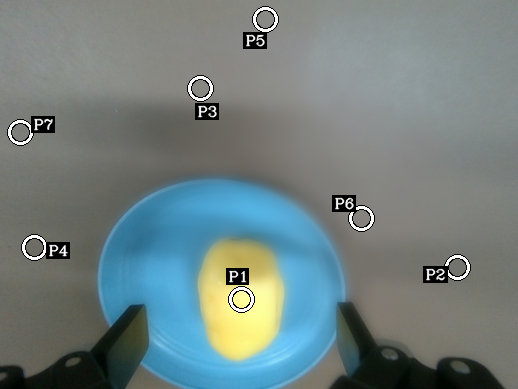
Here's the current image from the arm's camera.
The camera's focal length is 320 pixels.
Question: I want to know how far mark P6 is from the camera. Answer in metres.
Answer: 0.249 meters

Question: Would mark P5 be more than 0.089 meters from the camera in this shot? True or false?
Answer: True

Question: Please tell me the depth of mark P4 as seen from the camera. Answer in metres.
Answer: 0.279 meters

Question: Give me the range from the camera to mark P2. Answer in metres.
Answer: 0.254 meters

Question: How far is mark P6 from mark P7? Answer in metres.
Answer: 0.274 meters

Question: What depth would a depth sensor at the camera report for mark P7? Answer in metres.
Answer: 0.252 meters

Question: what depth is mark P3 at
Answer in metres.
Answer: 0.232 meters

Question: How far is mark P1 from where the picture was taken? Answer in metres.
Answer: 0.223 meters

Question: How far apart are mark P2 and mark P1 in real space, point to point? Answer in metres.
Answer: 0.175 meters

